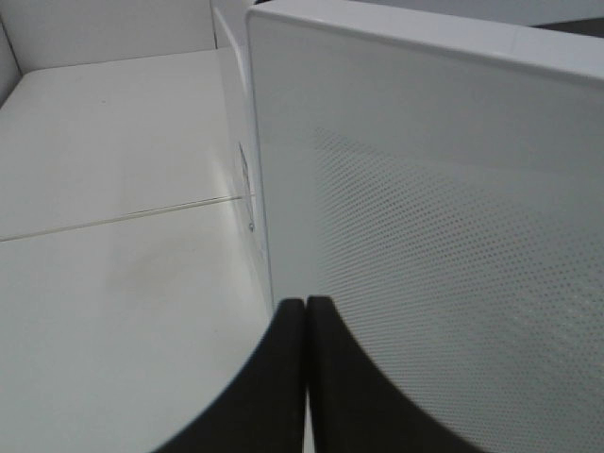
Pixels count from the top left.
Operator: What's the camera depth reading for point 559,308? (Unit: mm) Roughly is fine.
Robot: About 165 millimetres from the camera.
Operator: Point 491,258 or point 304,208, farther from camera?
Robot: Farther: point 304,208
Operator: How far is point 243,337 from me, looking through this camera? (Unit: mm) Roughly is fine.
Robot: It's roughly 391 millimetres from the lens.
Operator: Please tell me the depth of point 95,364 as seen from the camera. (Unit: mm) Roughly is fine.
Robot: 377 millimetres, roughly.
